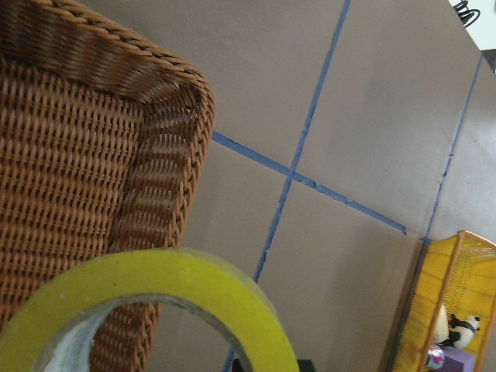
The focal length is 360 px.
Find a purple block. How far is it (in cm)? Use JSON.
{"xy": [459, 360], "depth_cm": 74.3}
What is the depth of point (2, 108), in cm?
26.4
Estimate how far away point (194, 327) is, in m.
0.408
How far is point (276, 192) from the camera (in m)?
0.453
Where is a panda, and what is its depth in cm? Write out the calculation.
Position in the image: (462, 331)
Edge pixels: (456, 347), (467, 315)
Size in pixels = sqrt((467 - 456)^2 + (347 - 315)^2) = 34 px
Physical size: about 7.6 cm
Depth = focal length * physical size / size in pixels = 360 * 7.6 / 34 = 80.5 cm
